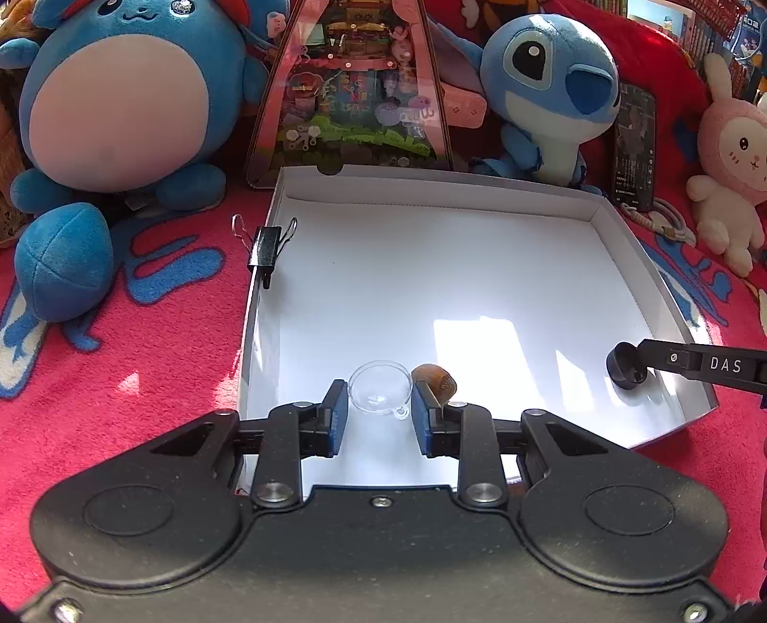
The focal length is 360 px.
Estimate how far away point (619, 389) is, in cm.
20.1
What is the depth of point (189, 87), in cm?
18.7
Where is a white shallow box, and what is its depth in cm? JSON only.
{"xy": [509, 284], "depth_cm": 24.5}
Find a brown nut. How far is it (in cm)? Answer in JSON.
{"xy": [443, 386], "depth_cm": 16.8}
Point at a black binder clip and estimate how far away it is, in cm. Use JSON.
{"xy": [270, 241], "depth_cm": 19.7}
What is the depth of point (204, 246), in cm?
23.4
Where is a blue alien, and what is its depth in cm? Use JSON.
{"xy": [547, 74], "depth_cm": 21.8}
